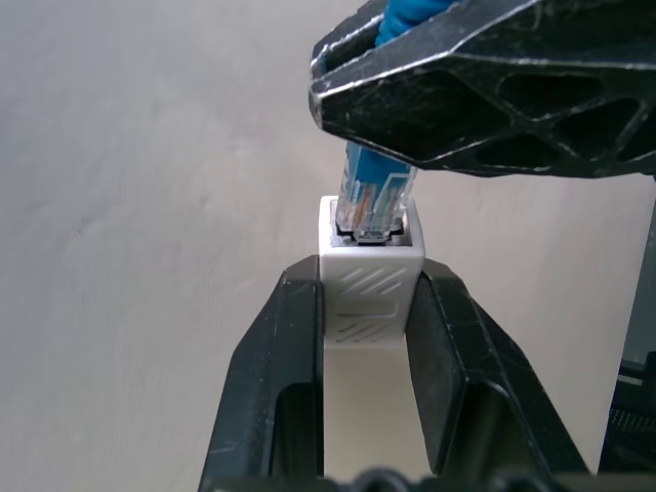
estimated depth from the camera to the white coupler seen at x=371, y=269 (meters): 0.081
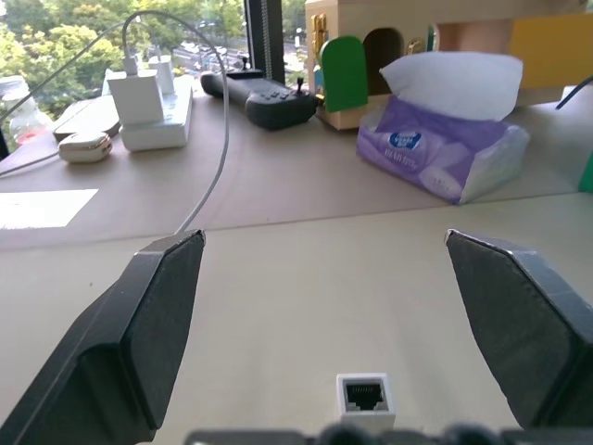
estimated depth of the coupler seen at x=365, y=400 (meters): 0.150
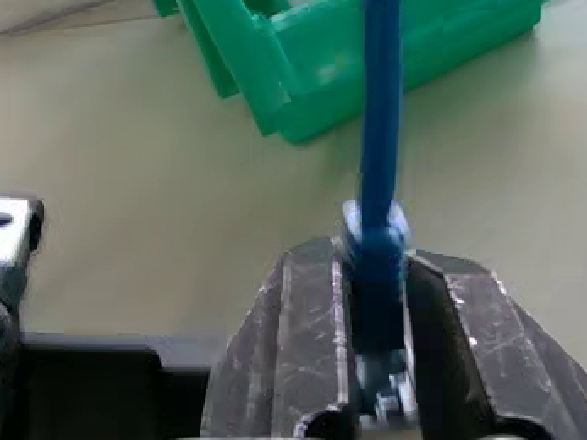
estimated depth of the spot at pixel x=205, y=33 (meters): 0.218
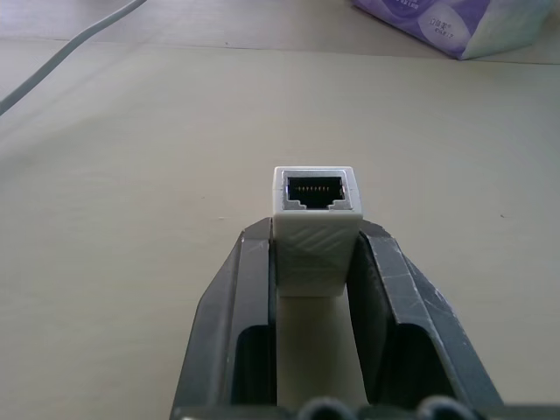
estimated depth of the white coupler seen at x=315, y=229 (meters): 0.081
